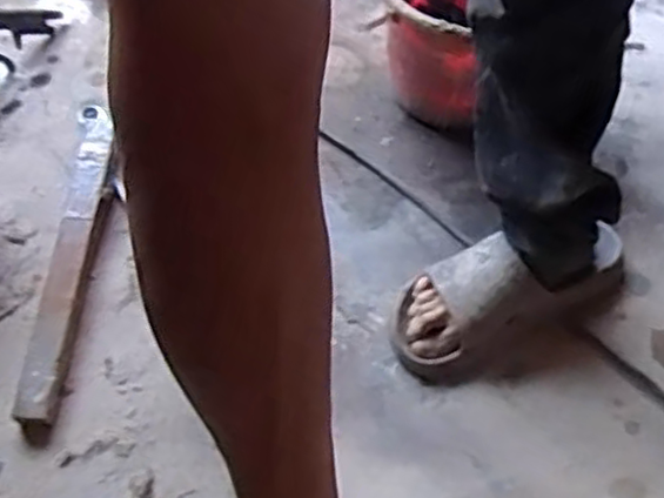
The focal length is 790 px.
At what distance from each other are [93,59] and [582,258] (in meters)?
0.68

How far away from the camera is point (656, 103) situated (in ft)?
3.42

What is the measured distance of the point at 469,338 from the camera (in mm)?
782

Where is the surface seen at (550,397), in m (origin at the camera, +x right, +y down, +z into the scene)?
(0.227, 0.155, 0.786)

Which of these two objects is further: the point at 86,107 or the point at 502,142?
the point at 86,107

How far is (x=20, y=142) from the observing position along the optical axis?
0.98m

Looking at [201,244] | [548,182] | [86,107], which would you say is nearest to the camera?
[201,244]

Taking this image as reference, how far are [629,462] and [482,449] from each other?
0.15 metres

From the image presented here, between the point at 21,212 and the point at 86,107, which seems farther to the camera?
the point at 86,107

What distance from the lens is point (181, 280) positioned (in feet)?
0.96

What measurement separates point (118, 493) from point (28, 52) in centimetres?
60.3

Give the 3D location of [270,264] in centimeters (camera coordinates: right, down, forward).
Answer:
(-2.2, 0.7, 30.5)

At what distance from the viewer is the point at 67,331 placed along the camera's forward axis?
31.81 inches

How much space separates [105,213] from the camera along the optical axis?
2.907ft

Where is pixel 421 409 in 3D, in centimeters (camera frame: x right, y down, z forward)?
(9.3, 16.5, 78.4)

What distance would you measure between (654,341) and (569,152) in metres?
0.28

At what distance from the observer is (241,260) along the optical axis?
0.30 metres

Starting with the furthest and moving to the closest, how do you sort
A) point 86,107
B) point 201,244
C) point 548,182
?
point 86,107 → point 548,182 → point 201,244

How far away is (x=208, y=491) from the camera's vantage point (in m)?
0.73

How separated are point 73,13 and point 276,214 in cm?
93.0

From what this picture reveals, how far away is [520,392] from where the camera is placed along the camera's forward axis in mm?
791

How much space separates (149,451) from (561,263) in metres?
0.45
